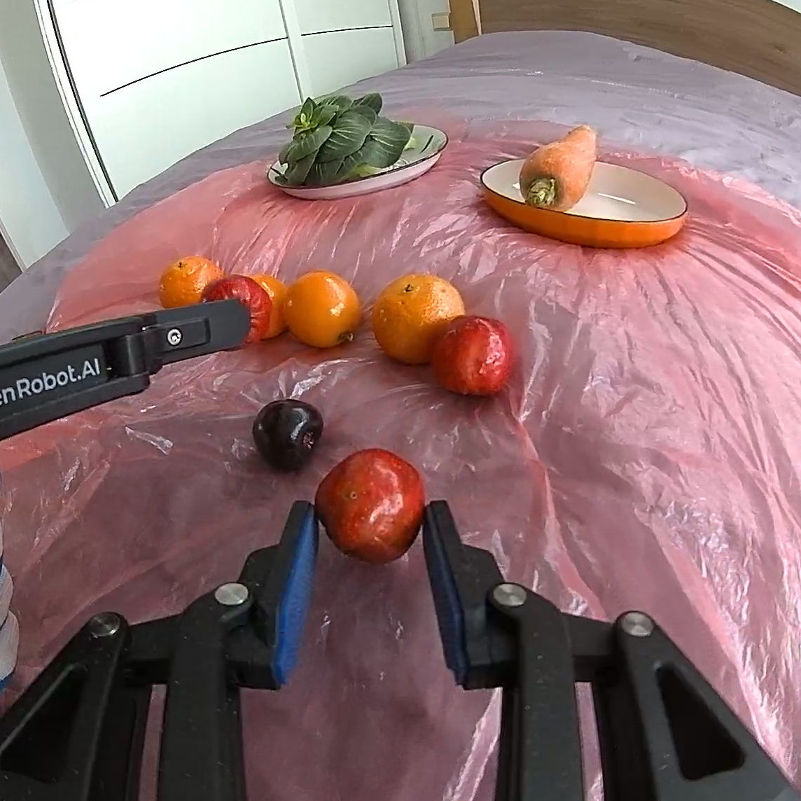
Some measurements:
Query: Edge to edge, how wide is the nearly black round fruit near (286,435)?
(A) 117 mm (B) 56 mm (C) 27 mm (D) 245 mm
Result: (C) 27 mm
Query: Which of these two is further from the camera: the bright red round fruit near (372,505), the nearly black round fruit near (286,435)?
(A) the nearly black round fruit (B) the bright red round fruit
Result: (A) the nearly black round fruit
